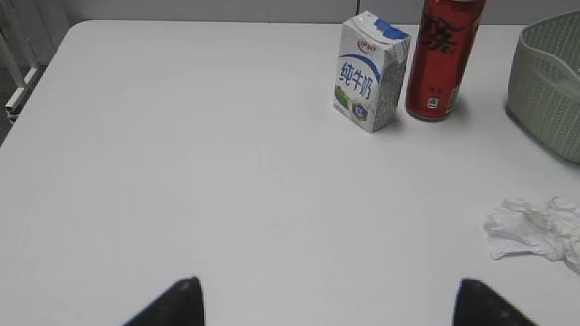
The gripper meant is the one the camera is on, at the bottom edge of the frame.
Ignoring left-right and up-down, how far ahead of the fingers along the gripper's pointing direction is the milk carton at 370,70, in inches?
About 14.6 inches
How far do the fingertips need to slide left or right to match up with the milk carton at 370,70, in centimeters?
Right by 4.6 centimeters
